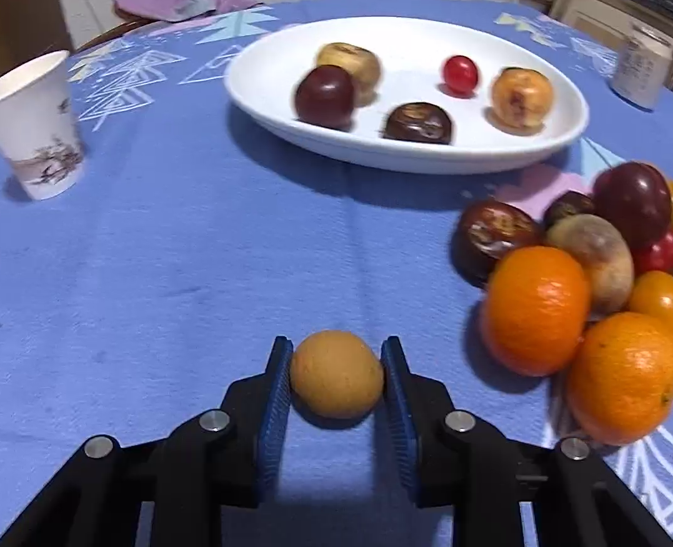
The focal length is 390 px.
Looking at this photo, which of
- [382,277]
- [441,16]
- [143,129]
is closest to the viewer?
[382,277]

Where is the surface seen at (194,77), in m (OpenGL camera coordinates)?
(-0.132, 0.180, -0.306)

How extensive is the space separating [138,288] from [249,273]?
0.170 feet

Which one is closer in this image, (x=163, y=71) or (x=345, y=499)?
(x=345, y=499)

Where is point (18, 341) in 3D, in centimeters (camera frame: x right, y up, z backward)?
(-14.9, -3.4, -13.3)

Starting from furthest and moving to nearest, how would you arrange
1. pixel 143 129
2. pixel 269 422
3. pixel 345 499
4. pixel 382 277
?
pixel 143 129 > pixel 382 277 > pixel 345 499 > pixel 269 422

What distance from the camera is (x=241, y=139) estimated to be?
0.230 meters

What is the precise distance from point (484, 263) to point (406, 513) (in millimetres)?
100

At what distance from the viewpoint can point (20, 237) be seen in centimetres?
17.6

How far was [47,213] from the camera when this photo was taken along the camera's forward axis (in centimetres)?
18.9

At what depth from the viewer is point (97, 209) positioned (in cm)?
19.0

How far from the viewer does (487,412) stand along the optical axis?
0.124m

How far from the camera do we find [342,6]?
435 millimetres

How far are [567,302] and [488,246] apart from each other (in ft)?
0.157

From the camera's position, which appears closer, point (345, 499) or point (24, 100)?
point (345, 499)

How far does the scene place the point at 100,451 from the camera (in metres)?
0.063

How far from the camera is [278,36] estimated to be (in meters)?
0.278

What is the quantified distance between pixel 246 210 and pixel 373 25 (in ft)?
0.829

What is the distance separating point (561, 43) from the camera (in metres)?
0.410

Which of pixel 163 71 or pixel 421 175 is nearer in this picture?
pixel 421 175

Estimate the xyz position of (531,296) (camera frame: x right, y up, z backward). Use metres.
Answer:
(0.061, -0.008, -0.109)

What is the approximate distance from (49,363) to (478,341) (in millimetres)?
180

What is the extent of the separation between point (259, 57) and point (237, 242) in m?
0.174
